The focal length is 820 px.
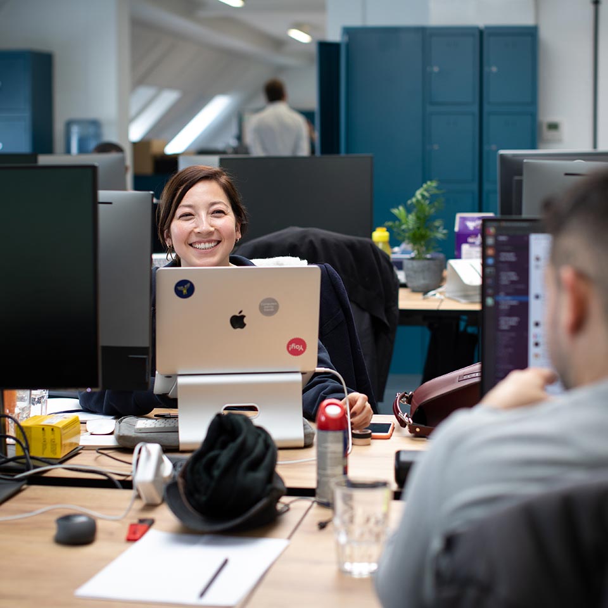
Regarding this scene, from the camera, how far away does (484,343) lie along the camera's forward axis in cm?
136

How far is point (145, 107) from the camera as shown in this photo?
1287cm

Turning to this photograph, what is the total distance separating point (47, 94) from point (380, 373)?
21.0 feet

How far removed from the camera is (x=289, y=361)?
1.62 metres

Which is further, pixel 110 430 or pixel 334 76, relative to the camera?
pixel 334 76

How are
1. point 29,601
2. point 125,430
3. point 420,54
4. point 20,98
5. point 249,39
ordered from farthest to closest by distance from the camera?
point 249,39 > point 20,98 > point 420,54 > point 125,430 > point 29,601

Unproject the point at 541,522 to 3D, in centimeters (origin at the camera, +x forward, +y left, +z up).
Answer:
(66, -19, -18)

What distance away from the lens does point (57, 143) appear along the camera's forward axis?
8.31m

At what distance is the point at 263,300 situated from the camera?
1593 mm

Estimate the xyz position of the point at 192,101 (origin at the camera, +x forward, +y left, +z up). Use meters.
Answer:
(13.84, 1.88, 3.43)

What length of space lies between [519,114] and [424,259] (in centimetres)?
263

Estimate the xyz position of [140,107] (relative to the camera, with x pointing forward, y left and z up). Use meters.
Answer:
(12.67, 2.52, 3.03)

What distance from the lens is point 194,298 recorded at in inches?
62.0

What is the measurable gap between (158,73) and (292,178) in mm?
8800

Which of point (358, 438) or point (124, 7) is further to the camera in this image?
point (124, 7)

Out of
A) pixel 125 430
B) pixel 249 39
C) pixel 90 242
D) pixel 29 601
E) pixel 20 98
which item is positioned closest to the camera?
pixel 29 601

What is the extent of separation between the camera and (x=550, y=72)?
579cm

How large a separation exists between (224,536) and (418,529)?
1.72 feet

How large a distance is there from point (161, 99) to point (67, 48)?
196 inches

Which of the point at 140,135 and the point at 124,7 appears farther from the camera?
the point at 140,135

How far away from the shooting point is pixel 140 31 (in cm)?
1007

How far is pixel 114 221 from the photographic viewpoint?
152 cm

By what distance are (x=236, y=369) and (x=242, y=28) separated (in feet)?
35.1
